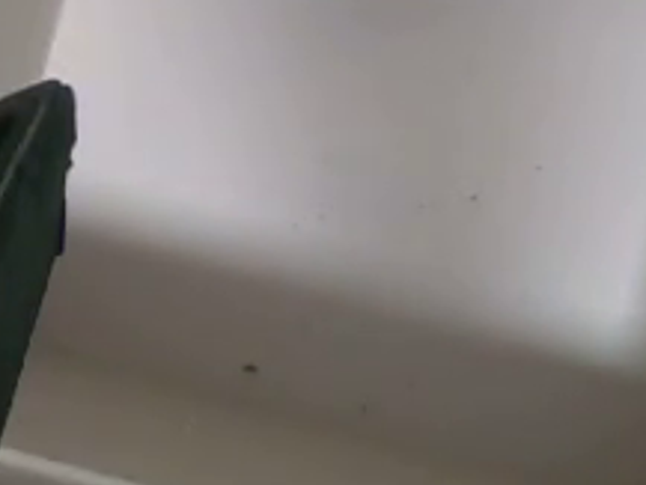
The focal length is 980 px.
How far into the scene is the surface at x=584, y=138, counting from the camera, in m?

around 0.458 m

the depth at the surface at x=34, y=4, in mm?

around 430 mm

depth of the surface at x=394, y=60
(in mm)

around 458 mm

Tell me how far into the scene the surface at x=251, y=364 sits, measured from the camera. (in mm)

around 484 mm

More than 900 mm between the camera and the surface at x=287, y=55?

nope

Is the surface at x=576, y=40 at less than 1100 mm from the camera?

yep

